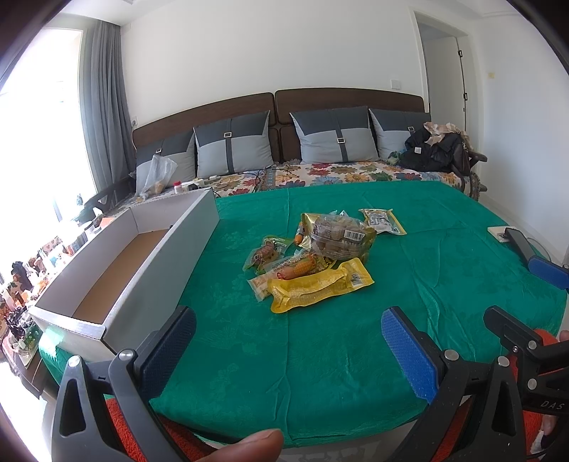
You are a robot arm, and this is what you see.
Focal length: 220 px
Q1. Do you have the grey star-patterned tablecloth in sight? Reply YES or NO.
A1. NO

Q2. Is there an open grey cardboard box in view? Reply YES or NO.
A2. YES

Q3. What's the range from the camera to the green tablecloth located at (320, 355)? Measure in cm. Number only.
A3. 23.1

